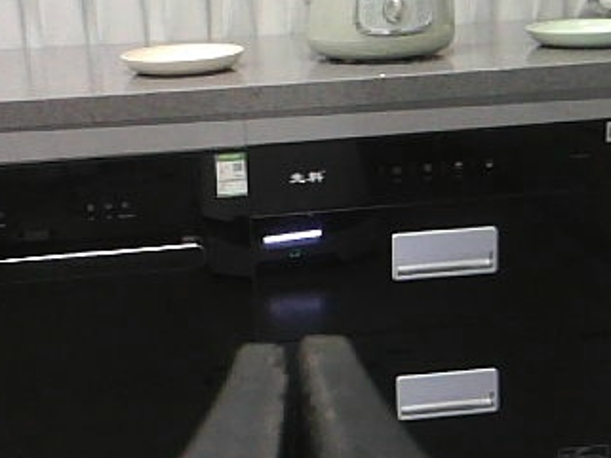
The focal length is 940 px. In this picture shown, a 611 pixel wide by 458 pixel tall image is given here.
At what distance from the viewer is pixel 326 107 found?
1.337 metres

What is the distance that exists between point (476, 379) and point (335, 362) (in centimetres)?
143.9

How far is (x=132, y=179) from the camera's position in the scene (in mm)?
1334

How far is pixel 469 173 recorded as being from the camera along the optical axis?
1398 mm

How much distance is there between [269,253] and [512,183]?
1.242ft

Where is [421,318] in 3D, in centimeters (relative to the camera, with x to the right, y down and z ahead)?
(17.8, 13.8, 146.3)

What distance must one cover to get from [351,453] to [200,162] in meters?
1.266

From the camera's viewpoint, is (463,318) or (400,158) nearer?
(400,158)

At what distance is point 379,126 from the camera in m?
1.356

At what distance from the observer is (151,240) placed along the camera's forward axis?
1366mm

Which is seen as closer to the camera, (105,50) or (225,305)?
(225,305)

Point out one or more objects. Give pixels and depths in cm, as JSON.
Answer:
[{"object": "green plate", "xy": [589, 33], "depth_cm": 145.6}, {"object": "cream plate", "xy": [181, 57], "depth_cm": 149.8}, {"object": "counter", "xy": [273, 94], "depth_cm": 131.5}, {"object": "grey-green pot", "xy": [372, 18], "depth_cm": 139.2}]

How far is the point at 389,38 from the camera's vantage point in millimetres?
1401

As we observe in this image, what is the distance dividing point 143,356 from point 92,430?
0.142 m

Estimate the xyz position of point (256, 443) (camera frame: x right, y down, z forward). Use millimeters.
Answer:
(-5, 20, 91)

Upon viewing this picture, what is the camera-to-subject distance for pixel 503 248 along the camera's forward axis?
4.733 ft

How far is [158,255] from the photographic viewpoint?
1359 millimetres

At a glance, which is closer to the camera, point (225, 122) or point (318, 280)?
point (225, 122)
